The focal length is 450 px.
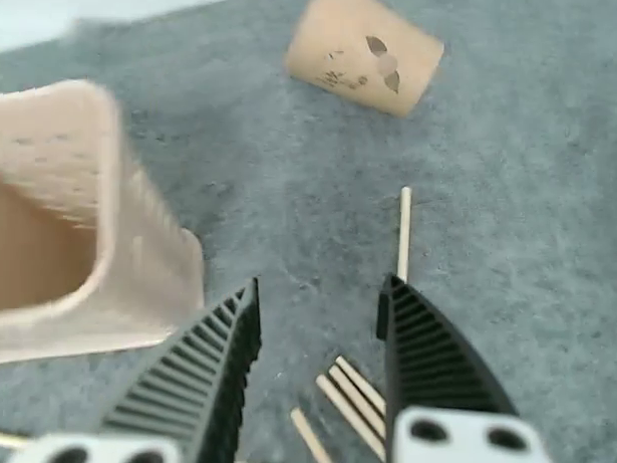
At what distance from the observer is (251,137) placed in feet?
1.05

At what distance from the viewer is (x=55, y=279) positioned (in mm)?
262

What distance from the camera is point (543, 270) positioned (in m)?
0.29

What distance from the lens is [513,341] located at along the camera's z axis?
280 millimetres

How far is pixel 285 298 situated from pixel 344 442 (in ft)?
0.29

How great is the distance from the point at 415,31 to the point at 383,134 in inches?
2.72

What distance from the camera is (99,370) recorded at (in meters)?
0.27

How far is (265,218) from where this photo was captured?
0.987 feet

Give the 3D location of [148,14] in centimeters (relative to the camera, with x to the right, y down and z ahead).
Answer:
(-12.3, -16.7, 34.9)

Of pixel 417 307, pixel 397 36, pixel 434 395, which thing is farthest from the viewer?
pixel 397 36

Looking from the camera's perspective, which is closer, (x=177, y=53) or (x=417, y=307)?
(x=417, y=307)

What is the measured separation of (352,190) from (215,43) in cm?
15.6

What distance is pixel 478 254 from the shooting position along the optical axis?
29.6cm

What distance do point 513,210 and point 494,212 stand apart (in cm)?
1.3

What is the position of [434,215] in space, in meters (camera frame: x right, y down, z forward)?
(0.085, -0.011, 0.304)

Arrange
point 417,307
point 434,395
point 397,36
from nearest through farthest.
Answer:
point 434,395 < point 417,307 < point 397,36

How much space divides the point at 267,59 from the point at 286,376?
0.740 feet

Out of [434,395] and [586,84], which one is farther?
[586,84]

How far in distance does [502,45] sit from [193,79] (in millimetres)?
234

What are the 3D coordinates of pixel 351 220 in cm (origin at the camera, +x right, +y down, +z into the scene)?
(2.9, -0.7, 30.2)

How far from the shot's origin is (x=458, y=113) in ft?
1.07

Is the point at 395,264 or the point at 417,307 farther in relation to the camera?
the point at 395,264

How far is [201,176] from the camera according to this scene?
0.31 meters
